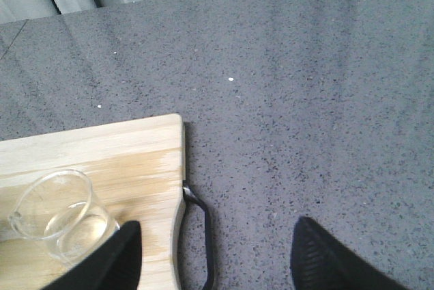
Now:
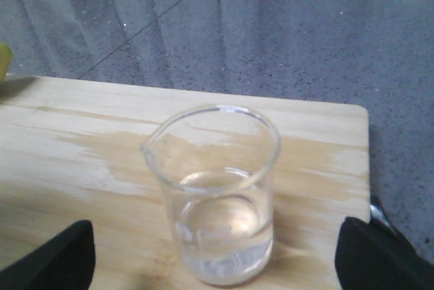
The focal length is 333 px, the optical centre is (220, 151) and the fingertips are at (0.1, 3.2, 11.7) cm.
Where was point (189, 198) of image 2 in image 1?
[54, 239]
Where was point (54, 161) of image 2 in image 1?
out of view
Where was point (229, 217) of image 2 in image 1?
[91, 230]
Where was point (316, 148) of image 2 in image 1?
[148, 158]
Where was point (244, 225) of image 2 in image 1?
[100, 231]
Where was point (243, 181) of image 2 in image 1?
[83, 210]
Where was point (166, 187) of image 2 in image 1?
[35, 240]
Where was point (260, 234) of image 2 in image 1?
[105, 235]
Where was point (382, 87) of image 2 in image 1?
[198, 86]
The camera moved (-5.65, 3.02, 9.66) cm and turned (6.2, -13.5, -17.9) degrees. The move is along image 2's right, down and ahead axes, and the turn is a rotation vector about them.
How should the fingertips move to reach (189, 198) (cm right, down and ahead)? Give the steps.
In image 1: (54, 239)
Lens distortion: small
With the camera's turn undone = (54, 239) rotated by (-6.2, 13.5, 17.9) degrees = (117, 228)
Shift in x = 117 - 189 = -72 px
Pixels from centre = 117 - 220 = -103 px
Depth = (focal length * move right - pixels from centre * move ahead) / shift = (333 * (-5.65) - (-103) * 9.66) / (-72) = (-1881.45 - (-994.98)) / (-72) = -886.47 / (-72) = 12.3 cm
Right of the camera = (x - centre x) * depth / focal length = (189 - 220) * 12.3 / 333 = -1.1 cm
Down from the camera = (y - centre y) * depth / focal length = (198 - 151) * 12.3 / 333 = 1.7 cm
From the fingertips = (right, down, depth) - fingertips = (-1.1, 1.7, 12.3) - (0.1, 3.2, 11.7) = (-1.2, -1.5, 0.6) cm
Would closing now pinch that exact spot? maybe
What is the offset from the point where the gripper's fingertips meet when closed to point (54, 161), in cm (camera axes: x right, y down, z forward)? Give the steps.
In image 1: out of view, so can't triangulate
Depth: about 21.7 cm
Right of the camera = (x - centre x) * depth / focal length = (54 - 220) * 21.7 / 333 = -10.8 cm
Down from the camera = (y - centre y) * depth / focal length = (161 - 151) * 21.7 / 333 = 0.7 cm
From the fingertips = (right, down, depth) - fingertips = (-10.8, 0.7, 21.7) - (0.1, 3.2, 11.7) = (-10.9, -2.5, 10.0) cm
Would closing now pinch that exact spot? no
